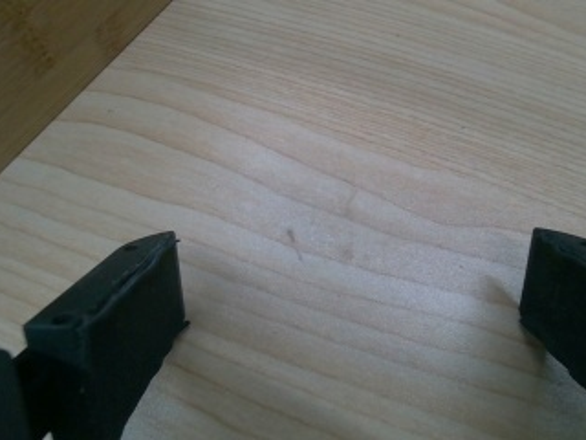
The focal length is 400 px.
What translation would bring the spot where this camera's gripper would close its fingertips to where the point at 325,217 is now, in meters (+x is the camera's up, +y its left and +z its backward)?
(0.007, 0.007, -0.001)

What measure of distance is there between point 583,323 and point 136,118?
133 mm

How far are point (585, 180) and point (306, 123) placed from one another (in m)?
0.087

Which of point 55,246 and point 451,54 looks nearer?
point 55,246

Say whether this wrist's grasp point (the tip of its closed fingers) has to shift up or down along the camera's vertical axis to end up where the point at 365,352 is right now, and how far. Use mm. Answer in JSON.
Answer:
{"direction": "down", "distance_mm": 25}

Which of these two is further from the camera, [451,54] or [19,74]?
[451,54]

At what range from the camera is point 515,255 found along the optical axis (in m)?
0.104

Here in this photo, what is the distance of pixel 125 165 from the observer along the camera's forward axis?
124 millimetres

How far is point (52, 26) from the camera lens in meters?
0.122

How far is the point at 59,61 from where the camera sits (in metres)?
0.128

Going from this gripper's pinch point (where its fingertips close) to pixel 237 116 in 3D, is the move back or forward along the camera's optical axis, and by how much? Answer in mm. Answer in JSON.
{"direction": "forward", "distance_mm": 20}

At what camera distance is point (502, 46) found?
0.142m

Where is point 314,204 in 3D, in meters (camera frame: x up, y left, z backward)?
(0.004, -0.006, -0.115)

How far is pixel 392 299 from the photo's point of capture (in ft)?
0.330

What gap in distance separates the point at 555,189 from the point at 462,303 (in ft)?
0.159

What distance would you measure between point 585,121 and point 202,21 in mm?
142

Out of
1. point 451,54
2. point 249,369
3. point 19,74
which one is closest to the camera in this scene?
point 249,369

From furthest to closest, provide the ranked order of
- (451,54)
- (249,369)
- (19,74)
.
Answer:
(451,54)
(19,74)
(249,369)

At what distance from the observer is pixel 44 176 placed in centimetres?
12.4

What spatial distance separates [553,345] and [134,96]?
0.458 feet

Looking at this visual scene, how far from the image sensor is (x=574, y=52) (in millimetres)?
140

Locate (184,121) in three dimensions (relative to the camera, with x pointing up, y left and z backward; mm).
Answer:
(32, 35, -132)

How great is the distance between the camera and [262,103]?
5.28 inches

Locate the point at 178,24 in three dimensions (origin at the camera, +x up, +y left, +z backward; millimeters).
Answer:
(75, 43, -155)

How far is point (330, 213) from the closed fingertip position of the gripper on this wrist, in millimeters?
10

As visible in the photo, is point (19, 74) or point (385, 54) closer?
point (19, 74)
